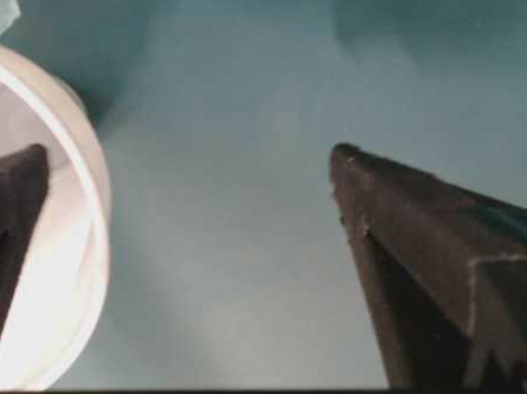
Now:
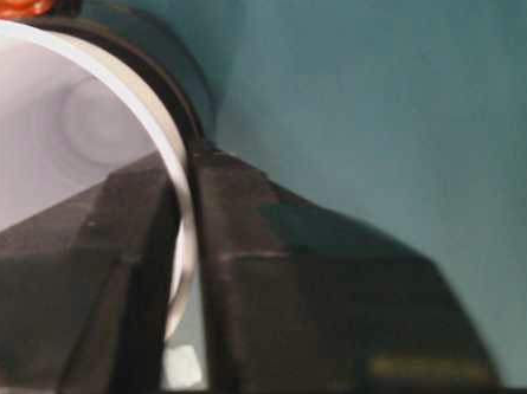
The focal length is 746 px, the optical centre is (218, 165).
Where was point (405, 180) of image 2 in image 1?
out of view
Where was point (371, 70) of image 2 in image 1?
out of view
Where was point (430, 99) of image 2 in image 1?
out of view
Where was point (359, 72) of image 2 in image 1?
out of view
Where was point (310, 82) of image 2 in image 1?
out of view
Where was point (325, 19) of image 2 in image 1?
out of view
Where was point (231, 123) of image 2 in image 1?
out of view
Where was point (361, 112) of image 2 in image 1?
out of view
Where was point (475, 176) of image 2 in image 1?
out of view
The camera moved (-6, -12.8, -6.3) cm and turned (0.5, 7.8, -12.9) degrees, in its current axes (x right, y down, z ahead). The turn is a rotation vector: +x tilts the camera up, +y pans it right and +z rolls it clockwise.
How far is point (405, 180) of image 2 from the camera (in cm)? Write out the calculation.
Same point in image 1: out of view, so can't triangulate
Depth ~ 23.1 cm
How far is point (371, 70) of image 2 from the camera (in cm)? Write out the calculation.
Same point in image 1: out of view, so can't triangulate
Depth ~ 22.1 cm
